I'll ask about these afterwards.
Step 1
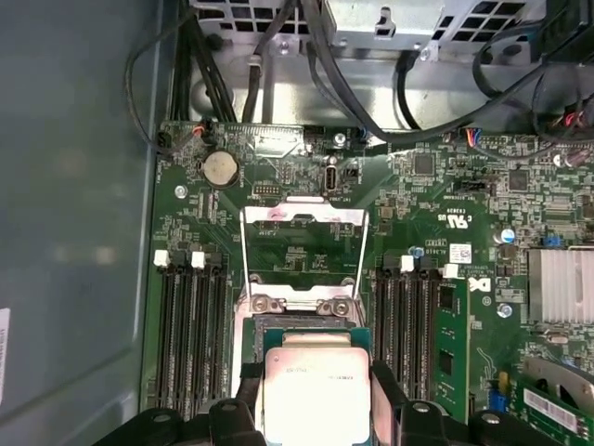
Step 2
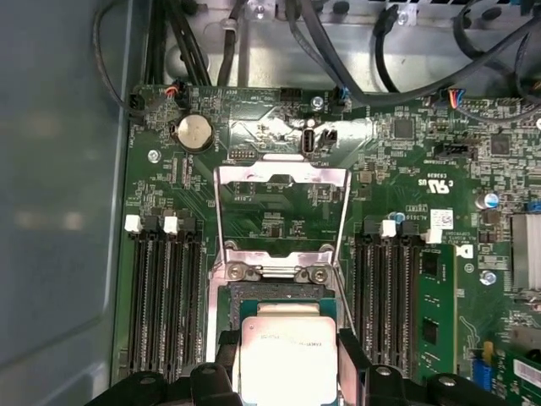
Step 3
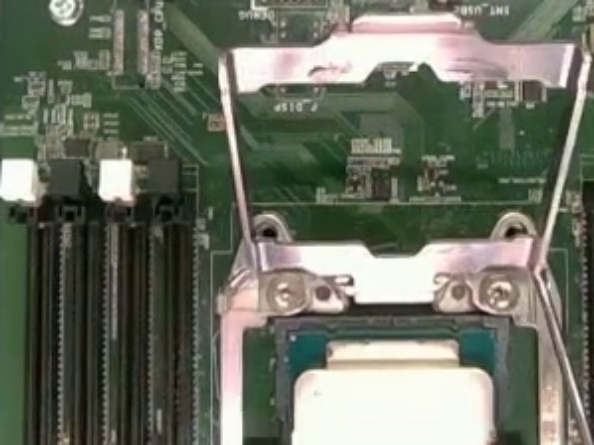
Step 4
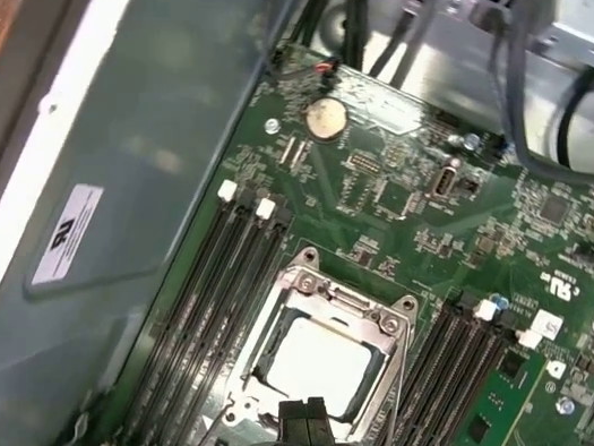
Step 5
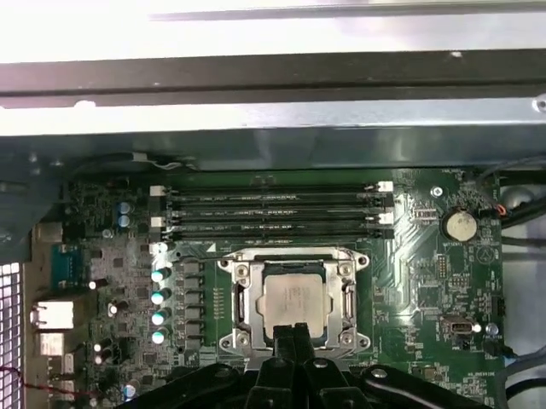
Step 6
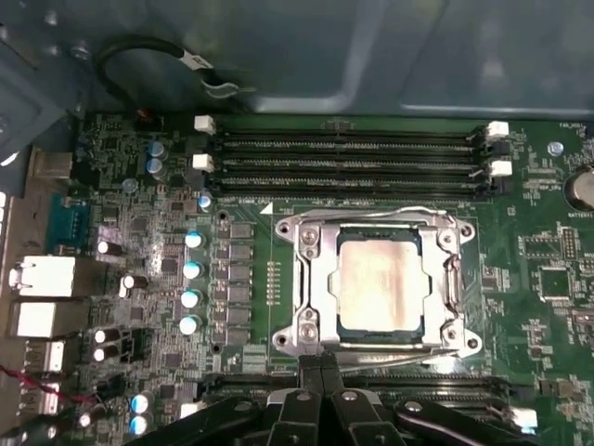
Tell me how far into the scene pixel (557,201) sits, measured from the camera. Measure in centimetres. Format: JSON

{"result_cm": 19.4}

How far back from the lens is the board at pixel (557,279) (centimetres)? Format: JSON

{"result_cm": 18.7}

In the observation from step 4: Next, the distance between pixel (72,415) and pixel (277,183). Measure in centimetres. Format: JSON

{"result_cm": 14.9}

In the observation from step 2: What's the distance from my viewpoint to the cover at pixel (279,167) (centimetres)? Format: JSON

{"result_cm": 14.7}

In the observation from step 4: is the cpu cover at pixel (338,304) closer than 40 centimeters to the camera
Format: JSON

{"result": true}

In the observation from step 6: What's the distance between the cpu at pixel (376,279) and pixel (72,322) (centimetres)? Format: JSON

{"result_cm": 14.3}

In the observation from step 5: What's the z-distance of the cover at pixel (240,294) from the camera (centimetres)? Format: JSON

{"result_cm": 22.9}

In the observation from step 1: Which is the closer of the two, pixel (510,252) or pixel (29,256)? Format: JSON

{"result": "pixel (29,256)"}

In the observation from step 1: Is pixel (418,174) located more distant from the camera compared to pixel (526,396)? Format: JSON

{"result": true}

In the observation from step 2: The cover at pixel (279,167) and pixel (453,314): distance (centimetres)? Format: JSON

{"result_cm": 10.7}

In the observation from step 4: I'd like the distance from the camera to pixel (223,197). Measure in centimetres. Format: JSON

{"result_cm": 21.6}

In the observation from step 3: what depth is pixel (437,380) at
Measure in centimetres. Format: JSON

{"result_cm": 17.1}

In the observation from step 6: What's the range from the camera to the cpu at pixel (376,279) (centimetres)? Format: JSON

{"result_cm": 17.8}

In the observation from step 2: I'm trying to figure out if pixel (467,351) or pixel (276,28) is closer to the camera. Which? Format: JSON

{"result": "pixel (467,351)"}

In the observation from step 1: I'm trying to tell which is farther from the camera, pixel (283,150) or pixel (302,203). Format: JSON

{"result": "pixel (283,150)"}

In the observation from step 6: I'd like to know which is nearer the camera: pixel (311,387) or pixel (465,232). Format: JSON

{"result": "pixel (311,387)"}

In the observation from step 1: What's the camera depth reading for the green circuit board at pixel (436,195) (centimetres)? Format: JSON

{"result_cm": 22.2}

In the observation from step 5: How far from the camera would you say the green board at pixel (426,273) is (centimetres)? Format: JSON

{"result_cm": 23.0}

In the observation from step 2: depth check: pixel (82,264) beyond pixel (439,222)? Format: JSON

{"result": false}

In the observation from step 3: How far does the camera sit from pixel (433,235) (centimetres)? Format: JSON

{"result_cm": 17.7}

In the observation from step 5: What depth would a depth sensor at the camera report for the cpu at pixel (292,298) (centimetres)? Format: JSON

{"result_cm": 22.3}

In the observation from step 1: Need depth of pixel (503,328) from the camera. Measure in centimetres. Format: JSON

{"result_cm": 21.5}

